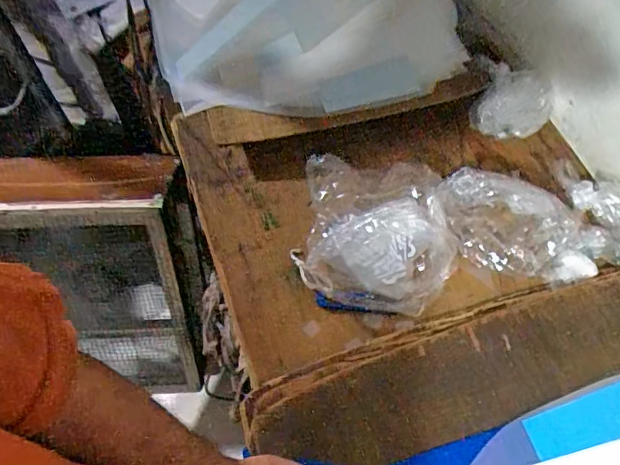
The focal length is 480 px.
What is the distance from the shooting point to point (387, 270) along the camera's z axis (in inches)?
26.62

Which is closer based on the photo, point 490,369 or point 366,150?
point 490,369

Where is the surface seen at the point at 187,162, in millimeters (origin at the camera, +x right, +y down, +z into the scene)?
(-188, -108, 740)

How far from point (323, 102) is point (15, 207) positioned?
628mm

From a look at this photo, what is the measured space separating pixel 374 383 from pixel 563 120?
54.9cm

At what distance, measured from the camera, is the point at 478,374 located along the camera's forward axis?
1.887 feet

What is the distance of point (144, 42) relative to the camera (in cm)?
93.3

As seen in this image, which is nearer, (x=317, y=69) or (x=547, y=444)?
(x=547, y=444)

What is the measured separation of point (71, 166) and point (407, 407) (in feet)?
2.95

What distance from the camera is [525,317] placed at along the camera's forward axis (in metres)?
0.61

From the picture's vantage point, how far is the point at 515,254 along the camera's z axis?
26.48 inches

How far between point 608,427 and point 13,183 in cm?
113.0

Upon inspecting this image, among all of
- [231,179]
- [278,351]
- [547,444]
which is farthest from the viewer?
[231,179]

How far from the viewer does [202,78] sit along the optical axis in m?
0.74

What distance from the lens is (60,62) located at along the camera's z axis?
1.53 m

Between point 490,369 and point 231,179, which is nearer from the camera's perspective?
point 490,369

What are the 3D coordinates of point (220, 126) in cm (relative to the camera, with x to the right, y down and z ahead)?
(-13.8, -16.4, 74.1)

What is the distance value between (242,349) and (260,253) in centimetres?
13.4

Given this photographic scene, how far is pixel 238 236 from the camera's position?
69.3 cm

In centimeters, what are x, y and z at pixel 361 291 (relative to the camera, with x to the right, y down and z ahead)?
(7.0, 8.0, 65.6)

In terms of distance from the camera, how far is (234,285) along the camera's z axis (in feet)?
2.19

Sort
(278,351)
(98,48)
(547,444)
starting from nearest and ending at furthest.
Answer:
(547,444), (278,351), (98,48)

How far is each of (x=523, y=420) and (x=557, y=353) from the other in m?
0.10
